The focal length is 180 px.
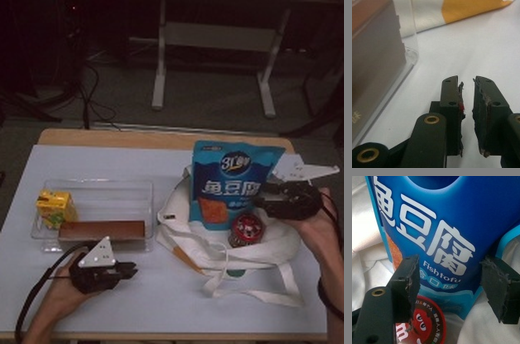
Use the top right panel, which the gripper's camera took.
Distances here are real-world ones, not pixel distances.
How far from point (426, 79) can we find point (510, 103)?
69 millimetres

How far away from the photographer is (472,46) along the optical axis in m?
0.170

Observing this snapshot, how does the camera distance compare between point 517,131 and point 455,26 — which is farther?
point 455,26

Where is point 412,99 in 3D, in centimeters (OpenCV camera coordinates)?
(-1.8, 1.2, 13.9)

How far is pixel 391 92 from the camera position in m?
0.136

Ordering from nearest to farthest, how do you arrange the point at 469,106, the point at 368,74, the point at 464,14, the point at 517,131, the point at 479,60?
the point at 517,131 → the point at 368,74 → the point at 469,106 → the point at 479,60 → the point at 464,14

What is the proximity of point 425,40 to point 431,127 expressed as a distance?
123 millimetres

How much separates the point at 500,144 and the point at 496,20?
0.156 metres

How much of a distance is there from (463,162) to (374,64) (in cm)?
8.1

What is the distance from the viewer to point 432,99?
0.138 m

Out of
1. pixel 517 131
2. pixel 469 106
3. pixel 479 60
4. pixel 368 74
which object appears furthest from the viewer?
pixel 479 60

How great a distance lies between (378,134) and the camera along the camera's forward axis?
12.4 cm

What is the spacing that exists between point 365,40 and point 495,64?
10.9 centimetres

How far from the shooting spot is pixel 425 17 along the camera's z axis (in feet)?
0.566

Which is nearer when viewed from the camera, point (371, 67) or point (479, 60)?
point (371, 67)

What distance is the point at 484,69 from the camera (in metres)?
0.155

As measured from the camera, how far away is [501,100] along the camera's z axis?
7.6 centimetres

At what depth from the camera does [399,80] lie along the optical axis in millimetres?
143

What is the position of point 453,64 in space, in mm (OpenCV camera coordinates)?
(16, -18, 158)

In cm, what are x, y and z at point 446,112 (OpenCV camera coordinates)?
(0.5, 1.2, 7.6)

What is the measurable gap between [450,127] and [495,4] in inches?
6.43

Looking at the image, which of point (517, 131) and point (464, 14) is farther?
point (464, 14)

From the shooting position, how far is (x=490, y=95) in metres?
0.080
